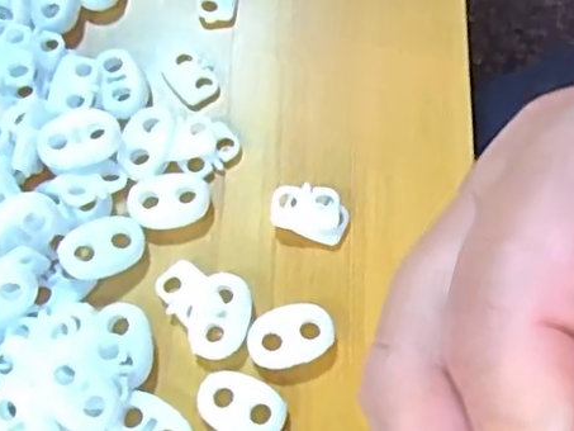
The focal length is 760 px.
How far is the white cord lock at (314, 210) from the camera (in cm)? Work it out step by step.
Edges: (271, 198), (348, 223)
Physical span ≈ 2.3 cm
Span in pixels = √((348 - 271)² + (223 - 198)²) = 81 px
Distance from the camera = focal length · physical span / span in pixels = 760 · 2.3 / 81 = 21.6 cm
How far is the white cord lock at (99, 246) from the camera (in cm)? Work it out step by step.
Edges: (60, 263), (143, 231)
Physical span ≈ 2.4 cm
Span in pixels = √((143 - 60)² + (263 - 231)²) = 89 px
Distance from the camera = focal length · physical span / span in pixels = 760 · 2.4 / 89 = 20.5 cm
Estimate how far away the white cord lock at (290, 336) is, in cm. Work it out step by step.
Edges: (247, 336), (335, 336)
Physical span ≈ 2.3 cm
Span in pixels = 335 - 247 = 88 px
Distance from the camera = focal length · physical span / span in pixels = 760 · 2.3 / 88 = 19.9 cm
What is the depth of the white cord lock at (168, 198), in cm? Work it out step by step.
Edges: (127, 209), (210, 194)
Physical span ≈ 2.3 cm
Span in pixels = √((210 - 127)² + (209 - 194)²) = 84 px
Distance from the camera = focal length · physical span / span in pixels = 760 · 2.3 / 84 = 20.8 cm
